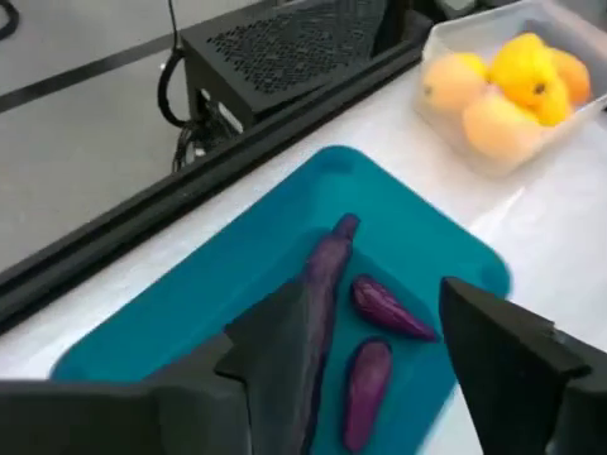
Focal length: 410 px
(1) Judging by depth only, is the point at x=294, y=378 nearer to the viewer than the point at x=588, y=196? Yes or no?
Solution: yes
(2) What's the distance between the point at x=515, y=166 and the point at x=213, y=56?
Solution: The 3D distance between the point at x=515, y=166 and the point at x=213, y=56 comes to 64.0 centimetres.
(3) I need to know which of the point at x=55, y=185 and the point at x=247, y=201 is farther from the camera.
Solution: Between the point at x=55, y=185 and the point at x=247, y=201, the one lying at greater depth is the point at x=55, y=185.
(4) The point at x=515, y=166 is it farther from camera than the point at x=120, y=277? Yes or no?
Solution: yes
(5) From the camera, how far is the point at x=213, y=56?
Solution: The point at x=213, y=56 sits 79.3 centimetres from the camera.
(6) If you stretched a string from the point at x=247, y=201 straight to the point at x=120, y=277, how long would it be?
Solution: Measured point to point, the point at x=247, y=201 and the point at x=120, y=277 are 9.0 centimetres apart.
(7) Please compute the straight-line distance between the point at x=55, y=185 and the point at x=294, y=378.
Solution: The straight-line distance between the point at x=55, y=185 and the point at x=294, y=378 is 142.1 centimetres.
